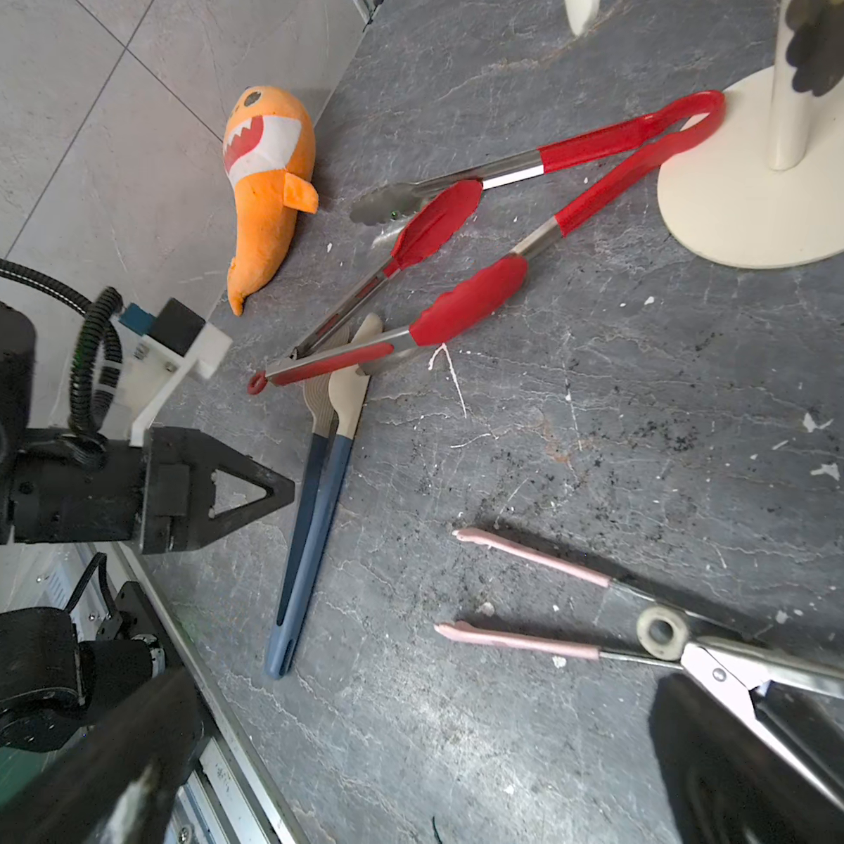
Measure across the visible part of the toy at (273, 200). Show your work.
Real span: about 8.6 cm
Edges: (235, 201), (317, 199)
Apparent span = sqrt((317 - 235)^2 + (201 - 199)^2) = 82 px
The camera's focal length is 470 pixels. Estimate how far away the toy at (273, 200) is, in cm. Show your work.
Distance = focal length * real span / apparent span = 470 * 8.6 / 82 = 49.3 cm
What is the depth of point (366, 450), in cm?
39.6
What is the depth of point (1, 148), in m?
0.47
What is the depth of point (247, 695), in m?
0.39
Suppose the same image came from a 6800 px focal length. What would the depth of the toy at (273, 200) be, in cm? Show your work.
Distance = focal length * real span / apparent span = 6800 * 8.6 / 82 = 713.2 cm
